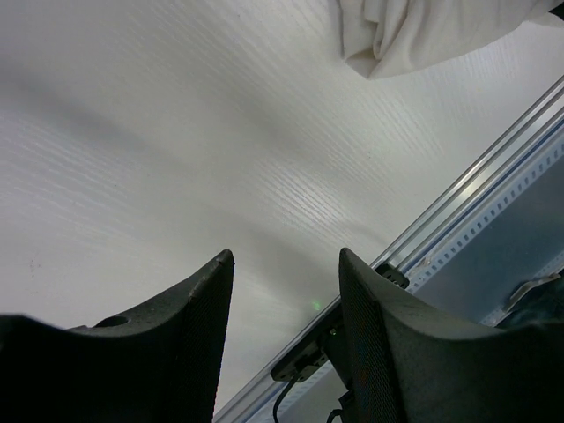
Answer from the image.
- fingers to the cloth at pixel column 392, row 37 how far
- The fingertips are 5.6 in from the cloth at pixel column 392, row 37.
